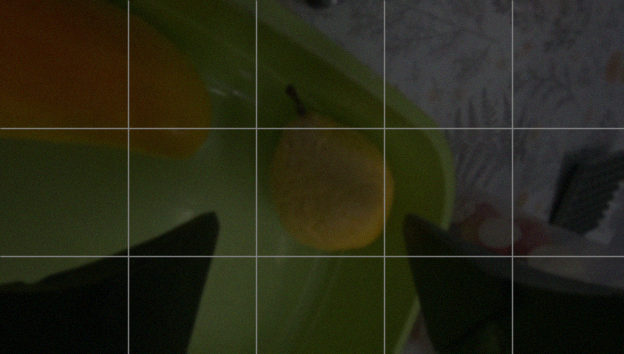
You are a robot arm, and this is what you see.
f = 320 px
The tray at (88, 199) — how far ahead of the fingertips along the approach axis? 16 mm
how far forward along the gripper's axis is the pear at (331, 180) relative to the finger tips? 18 mm
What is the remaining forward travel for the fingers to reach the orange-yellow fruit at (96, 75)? 21 mm
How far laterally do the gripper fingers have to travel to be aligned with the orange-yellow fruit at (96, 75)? Left by 78 mm
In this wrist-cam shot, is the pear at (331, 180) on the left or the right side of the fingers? Right
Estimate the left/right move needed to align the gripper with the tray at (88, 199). Left by 115 mm
